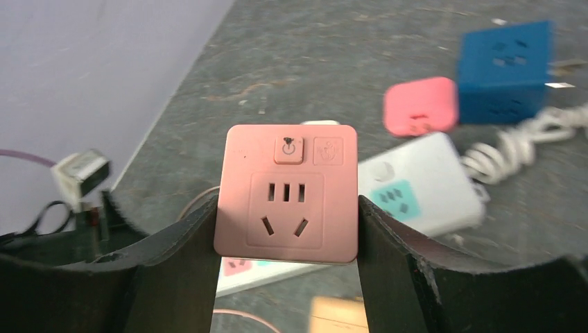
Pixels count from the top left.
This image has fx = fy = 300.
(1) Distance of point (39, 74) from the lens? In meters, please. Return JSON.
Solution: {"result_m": 0.473}
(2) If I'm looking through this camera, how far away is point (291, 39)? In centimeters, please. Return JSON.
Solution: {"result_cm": 45.1}
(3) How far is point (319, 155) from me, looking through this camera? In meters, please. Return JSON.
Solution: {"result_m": 0.124}
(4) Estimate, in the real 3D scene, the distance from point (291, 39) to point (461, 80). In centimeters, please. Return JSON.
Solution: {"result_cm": 28.4}
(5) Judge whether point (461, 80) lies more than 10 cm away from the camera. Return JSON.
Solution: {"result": true}
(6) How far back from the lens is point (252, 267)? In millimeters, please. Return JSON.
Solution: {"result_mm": 297}
